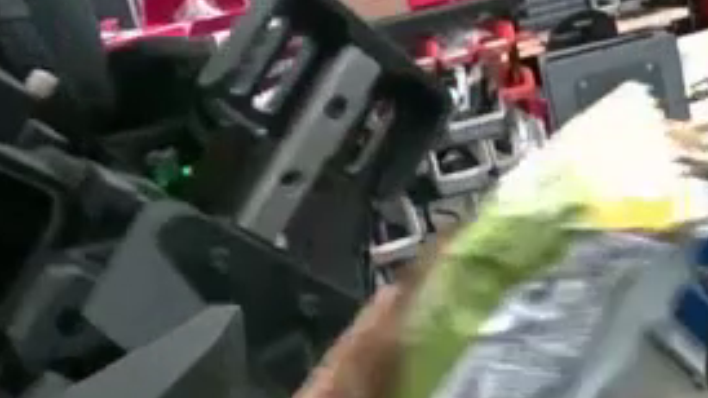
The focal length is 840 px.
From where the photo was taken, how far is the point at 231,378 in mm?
98

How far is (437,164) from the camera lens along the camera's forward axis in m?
2.178

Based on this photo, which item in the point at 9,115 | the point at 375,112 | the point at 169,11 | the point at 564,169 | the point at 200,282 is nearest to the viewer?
the point at 564,169

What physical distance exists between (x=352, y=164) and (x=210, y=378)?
12.3 centimetres

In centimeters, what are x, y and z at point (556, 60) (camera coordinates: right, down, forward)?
(52.2, -35.5, 211.8)

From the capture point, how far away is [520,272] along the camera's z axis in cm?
10.0

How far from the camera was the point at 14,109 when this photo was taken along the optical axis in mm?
190

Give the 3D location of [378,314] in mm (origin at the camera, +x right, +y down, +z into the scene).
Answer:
(4, 16, 119)

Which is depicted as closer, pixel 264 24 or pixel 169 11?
pixel 264 24

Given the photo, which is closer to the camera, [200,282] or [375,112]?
[200,282]

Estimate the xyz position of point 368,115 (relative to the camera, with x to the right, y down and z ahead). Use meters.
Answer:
(0.004, -0.021, 0.212)

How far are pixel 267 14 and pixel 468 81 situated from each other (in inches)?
77.13

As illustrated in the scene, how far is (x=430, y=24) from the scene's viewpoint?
2114 mm

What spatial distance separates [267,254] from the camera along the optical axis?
0.560 ft

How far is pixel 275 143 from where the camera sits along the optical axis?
0.202 meters

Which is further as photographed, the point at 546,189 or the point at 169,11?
the point at 169,11

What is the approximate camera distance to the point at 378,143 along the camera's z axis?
0.214 m

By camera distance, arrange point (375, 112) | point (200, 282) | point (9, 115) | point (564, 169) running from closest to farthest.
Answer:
point (564, 169), point (200, 282), point (9, 115), point (375, 112)

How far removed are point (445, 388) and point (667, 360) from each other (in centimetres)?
256.4

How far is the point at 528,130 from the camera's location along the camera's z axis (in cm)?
216.5

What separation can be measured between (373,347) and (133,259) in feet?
0.238

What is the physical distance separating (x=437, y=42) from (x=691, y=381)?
1192 millimetres

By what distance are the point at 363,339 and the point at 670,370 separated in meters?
2.510
